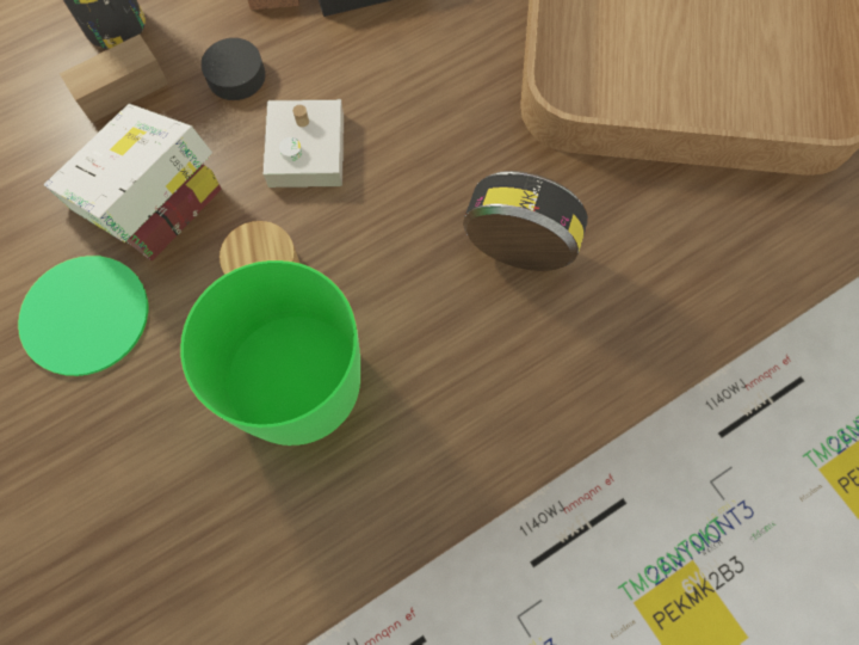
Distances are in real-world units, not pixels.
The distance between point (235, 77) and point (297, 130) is 76 mm.
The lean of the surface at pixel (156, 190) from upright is 27°.
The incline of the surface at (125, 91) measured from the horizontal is 90°.
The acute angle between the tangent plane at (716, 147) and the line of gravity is 0°.
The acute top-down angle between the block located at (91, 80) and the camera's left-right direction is 33°.
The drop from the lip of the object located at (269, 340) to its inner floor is 84 mm.
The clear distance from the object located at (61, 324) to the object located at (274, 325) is 73 mm.
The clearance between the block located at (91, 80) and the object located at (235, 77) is 32 mm.
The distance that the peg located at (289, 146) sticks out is 8 mm.
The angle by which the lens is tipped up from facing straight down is 20°.
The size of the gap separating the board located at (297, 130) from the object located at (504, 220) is 108 mm.
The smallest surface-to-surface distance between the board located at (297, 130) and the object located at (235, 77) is 27 mm.
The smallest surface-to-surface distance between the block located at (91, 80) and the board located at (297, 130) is 96 mm.
